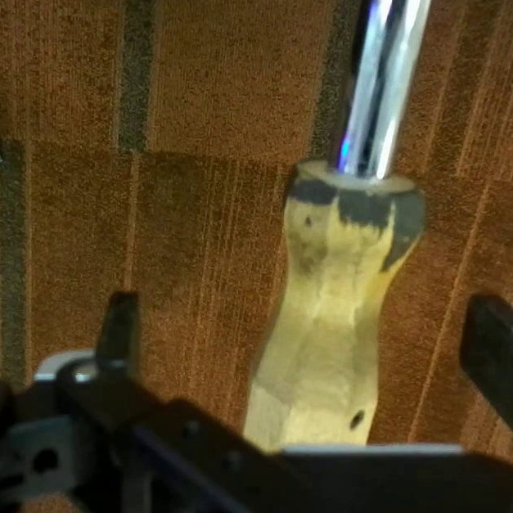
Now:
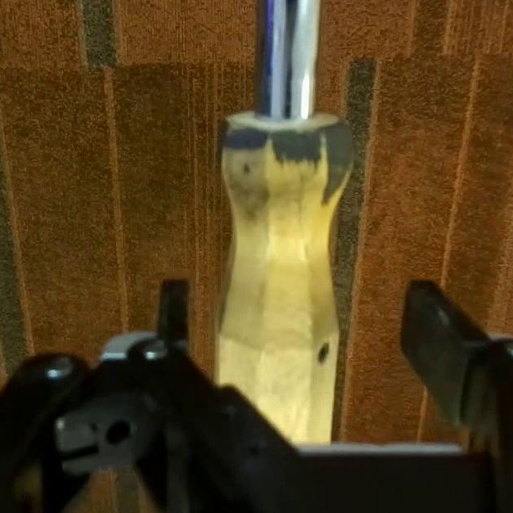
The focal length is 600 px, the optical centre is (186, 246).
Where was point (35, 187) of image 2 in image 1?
[54, 250]
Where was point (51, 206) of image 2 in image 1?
[67, 268]
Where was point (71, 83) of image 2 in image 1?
[100, 162]
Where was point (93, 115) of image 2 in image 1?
[117, 192]
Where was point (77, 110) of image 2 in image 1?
[102, 185]
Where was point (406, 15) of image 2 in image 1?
[424, 139]
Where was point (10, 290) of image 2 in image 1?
[17, 338]
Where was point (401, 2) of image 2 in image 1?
[420, 128]
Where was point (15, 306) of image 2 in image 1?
[21, 353]
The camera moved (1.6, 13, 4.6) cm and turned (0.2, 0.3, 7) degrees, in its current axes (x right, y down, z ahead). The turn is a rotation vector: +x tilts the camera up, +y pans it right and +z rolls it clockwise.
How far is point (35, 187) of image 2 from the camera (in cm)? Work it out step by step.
In image 1: (54, 250)
Lens distortion: small
Corrected for the turn = (54, 250) rotated by (-0.2, -0.3, -7) degrees = (52, 268)
Disparity in y = 268 − 187 = 81 px
Pixels from centre = 268 − 246 = 22 px
Depth = (focal length × move down − pixels from centre × move ahead) ÷ disparity = (600 × 13 − 22 × 4.6) ÷ 81 = (7800 − 101.2) ÷ 81 = 7698.8 ÷ 81 = 95.0 cm
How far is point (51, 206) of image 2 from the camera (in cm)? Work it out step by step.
In image 1: (67, 268)
Lens distortion: small
Corrected for the turn = (67, 268) rotated by (-0.2, -0.3, -7) degrees = (67, 285)
Disparity in y = 285 − 206 = 79 px
Pixels from centre = 285 − 246 = 39 px
Depth = (focal length × move down − pixels from centre × move ahead) ÷ disparity = (600 × 13 − 39 × 4.6) ÷ 79 = (7800 − 179.4) ÷ 79 = 7620.6 ÷ 79 = 96.5 cm
